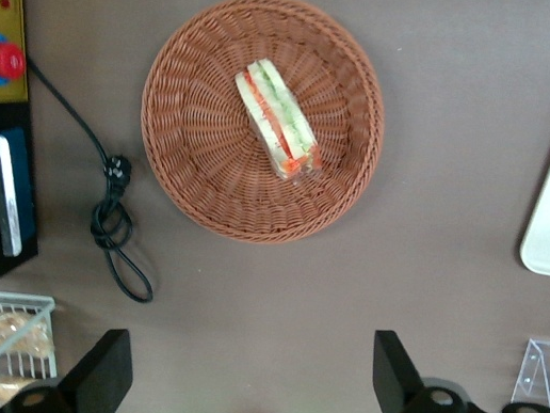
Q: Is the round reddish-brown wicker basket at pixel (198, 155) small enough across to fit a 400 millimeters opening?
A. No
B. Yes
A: B
